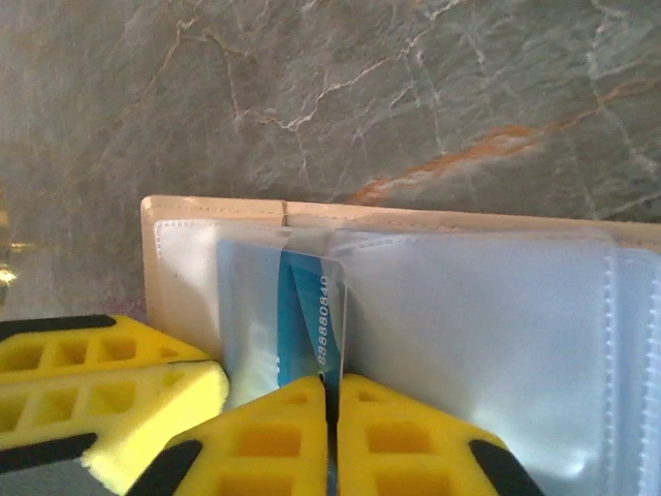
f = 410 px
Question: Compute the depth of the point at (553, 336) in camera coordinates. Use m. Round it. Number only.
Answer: 0.06

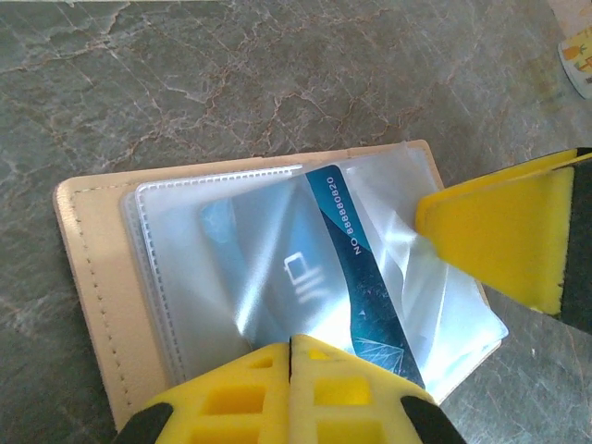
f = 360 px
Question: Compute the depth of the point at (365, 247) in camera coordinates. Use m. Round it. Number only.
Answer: 0.12

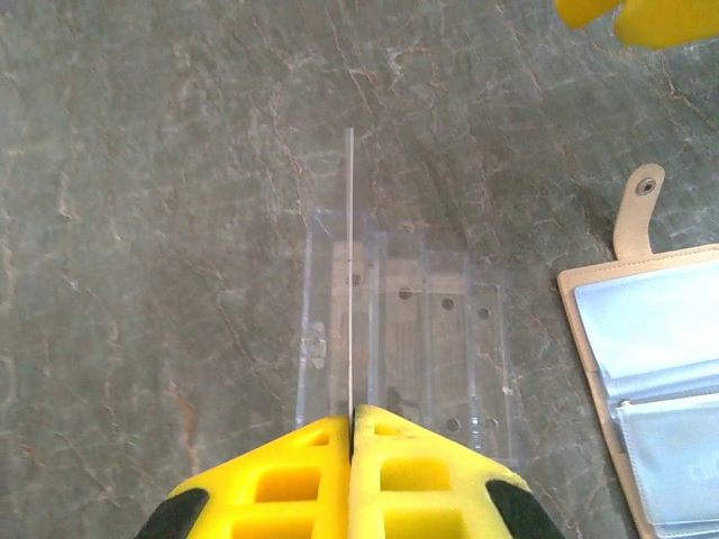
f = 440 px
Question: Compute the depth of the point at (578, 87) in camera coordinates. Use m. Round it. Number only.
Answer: 0.30

